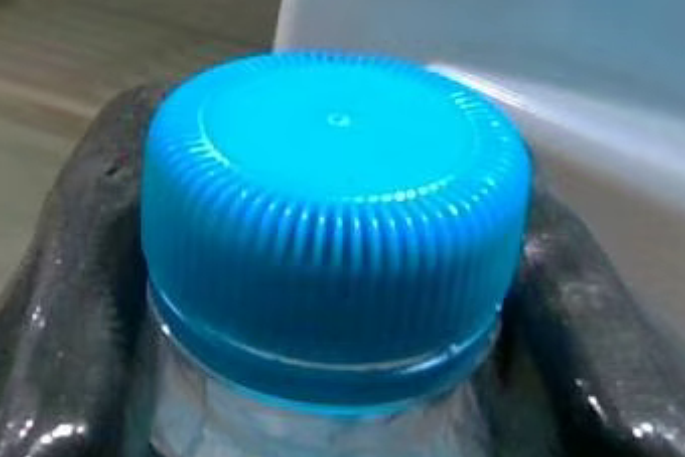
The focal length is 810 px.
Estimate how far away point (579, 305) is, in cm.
6.4
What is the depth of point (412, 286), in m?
0.06
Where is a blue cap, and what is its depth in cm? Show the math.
Pixel: (337, 198)
Opposite edges: (141, 207), (517, 252)
Size in the image = √((517 − 141)² + (252 − 207)²) = 379 px
Physical size ≈ 3.0 cm
Depth = focal length × physical size ÷ size in the image = 810 × 3.0 ÷ 379 = 6.4 cm
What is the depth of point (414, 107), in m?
0.07
